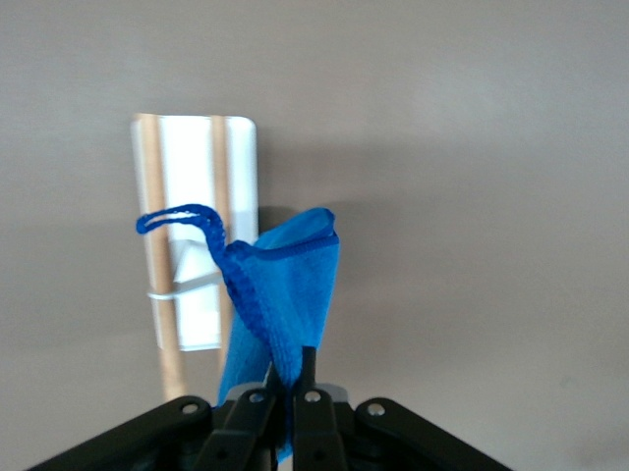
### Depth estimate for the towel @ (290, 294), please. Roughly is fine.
21 centimetres

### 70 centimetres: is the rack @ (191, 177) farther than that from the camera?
no

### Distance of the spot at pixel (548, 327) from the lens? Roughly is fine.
53 centimetres

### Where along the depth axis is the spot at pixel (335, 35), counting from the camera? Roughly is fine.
37 centimetres

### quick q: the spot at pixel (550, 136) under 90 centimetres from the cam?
yes

